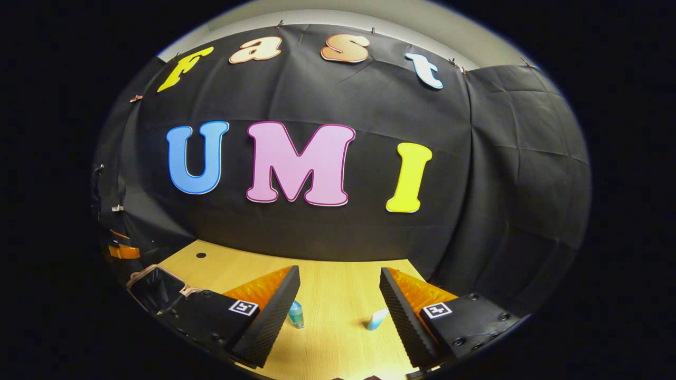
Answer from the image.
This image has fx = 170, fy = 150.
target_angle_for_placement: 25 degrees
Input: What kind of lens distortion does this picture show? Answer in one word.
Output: Fisheye
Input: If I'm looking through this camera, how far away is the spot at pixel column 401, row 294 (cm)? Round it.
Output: 9 centimetres
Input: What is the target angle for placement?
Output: The target angle for placement is 25 degrees.
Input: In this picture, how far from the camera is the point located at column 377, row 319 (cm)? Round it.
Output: 29 centimetres
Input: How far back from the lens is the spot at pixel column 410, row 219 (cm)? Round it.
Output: 65 centimetres
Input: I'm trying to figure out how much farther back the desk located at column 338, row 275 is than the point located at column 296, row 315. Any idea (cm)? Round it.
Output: 32 centimetres
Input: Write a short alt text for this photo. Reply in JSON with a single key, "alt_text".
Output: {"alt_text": "Fisheye view of a two-fingered gripper over a wooden table, with colourful letters on a black cloth backdrop."}
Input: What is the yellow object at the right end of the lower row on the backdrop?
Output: It is a yellow cut-out of the letter I.
